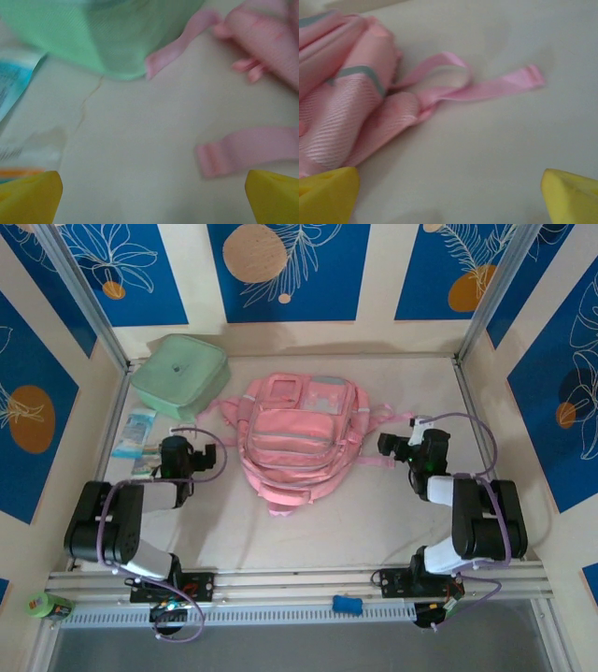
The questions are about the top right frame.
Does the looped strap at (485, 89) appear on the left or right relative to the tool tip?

The answer is right.

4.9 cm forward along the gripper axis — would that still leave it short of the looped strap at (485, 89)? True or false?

True

